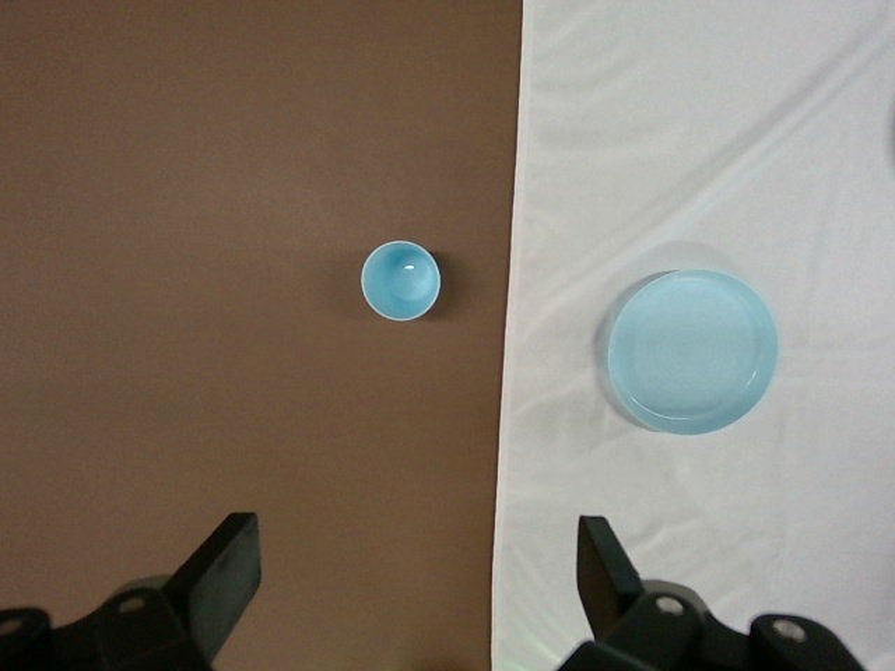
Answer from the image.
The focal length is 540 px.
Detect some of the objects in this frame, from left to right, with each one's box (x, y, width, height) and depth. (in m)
1. light blue cup: [361, 240, 80, 82]; 0.587 m
2. white cloth: [494, 0, 401, 671]; 0.569 m
3. light blue plate: [607, 270, 171, 165]; 0.602 m

